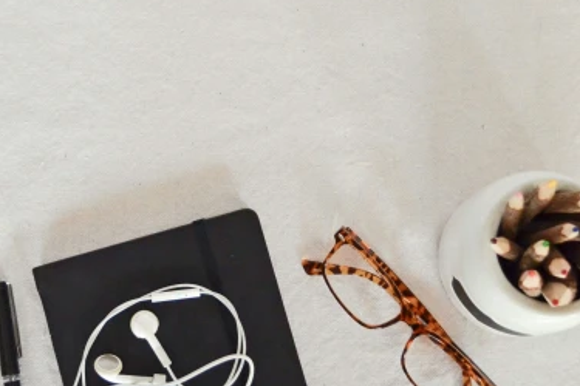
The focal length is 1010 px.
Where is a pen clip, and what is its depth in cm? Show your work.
Location: (14, 321)
Edge pixels: (10, 283), (19, 358)
Span in the image = √((19 - 10)² + (358 - 283)²) = 76 px
Actual span ≈ 4.5 cm
Depth = focal length × actual span / span in the image = 1010 × 4.5 / 76 = 59.8 cm
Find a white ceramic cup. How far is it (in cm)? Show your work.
Location: (486, 270)
Edge pixels: (461, 204), (549, 332)
Span in the image = √((549 - 461)² + (332 - 204)²) = 155 px
Actual span ≈ 8.2 cm
Depth = focal length × actual span / span in the image = 1010 × 8.2 / 155 = 53.4 cm
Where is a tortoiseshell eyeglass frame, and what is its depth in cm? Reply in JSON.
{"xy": [412, 320], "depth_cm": 57.9}
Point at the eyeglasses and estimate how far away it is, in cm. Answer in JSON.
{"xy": [426, 329], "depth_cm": 57.6}
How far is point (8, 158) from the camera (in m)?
0.618
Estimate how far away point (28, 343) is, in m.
0.591
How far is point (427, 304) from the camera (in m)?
0.599
